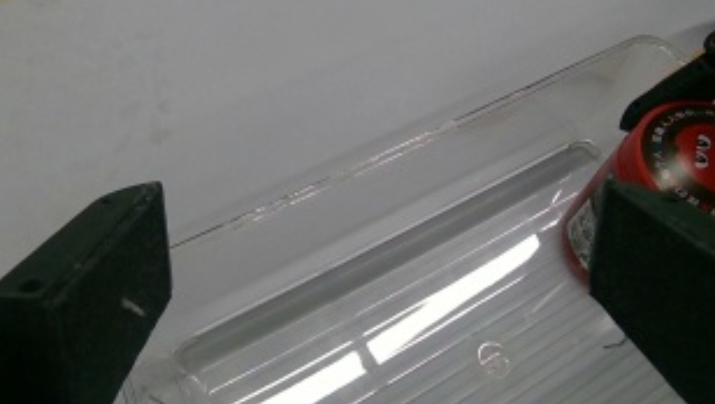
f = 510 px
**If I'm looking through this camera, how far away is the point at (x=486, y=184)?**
around 27.9 centimetres

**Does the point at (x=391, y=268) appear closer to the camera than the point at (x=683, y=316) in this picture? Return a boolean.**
false

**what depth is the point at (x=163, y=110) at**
around 30.0 centimetres

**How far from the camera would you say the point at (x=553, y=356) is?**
around 23.3 centimetres

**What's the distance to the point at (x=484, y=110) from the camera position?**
around 30.8 centimetres

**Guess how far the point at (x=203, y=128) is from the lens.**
around 29.4 centimetres

